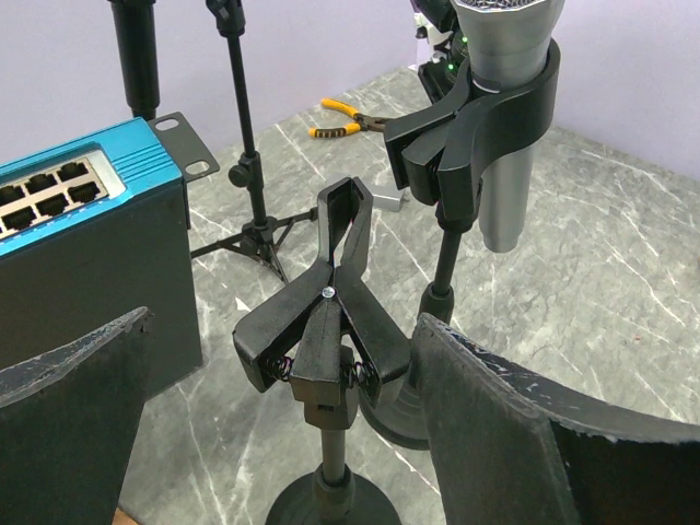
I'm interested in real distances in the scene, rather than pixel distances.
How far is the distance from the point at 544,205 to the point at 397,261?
0.760 ft

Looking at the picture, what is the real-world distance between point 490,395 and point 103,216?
0.571 ft

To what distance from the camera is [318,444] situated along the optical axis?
0.418 metres

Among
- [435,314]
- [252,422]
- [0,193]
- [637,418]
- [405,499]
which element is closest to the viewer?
[637,418]

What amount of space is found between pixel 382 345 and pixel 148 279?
176 mm

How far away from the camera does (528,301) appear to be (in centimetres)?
54.1

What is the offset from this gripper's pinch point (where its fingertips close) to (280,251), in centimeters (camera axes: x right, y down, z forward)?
(-6.7, -3.3, 43.8)

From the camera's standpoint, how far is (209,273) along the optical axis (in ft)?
1.818

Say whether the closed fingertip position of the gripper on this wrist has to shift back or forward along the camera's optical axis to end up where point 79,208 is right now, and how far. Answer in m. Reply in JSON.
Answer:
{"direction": "forward", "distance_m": 0.044}

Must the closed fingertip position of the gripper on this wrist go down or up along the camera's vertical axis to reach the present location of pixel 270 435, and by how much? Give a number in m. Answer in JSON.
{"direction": "down", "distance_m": 0.139}

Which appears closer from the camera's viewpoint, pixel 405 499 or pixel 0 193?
pixel 0 193

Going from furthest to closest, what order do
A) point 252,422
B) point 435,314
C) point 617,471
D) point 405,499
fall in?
point 252,422
point 405,499
point 435,314
point 617,471

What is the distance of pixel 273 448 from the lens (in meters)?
0.412

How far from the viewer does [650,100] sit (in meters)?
0.731

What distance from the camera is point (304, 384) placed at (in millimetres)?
131

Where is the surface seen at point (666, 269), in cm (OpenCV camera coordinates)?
(36.4, 0.9, 58.1)

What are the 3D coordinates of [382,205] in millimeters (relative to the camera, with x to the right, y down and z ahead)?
(41, -77, 644)

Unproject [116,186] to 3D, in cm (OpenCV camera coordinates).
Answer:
(-10.4, -3.4, 20.1)

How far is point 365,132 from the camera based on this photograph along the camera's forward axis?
2.570ft

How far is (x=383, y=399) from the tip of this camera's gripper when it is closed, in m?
0.039

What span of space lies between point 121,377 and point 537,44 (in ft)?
0.708

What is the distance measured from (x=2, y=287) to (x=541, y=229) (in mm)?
589

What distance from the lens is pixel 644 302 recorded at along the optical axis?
0.545 meters

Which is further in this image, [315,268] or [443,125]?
[443,125]

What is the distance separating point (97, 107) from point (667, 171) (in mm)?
793

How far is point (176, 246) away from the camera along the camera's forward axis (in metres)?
0.251

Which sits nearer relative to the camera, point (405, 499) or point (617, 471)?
point (617, 471)
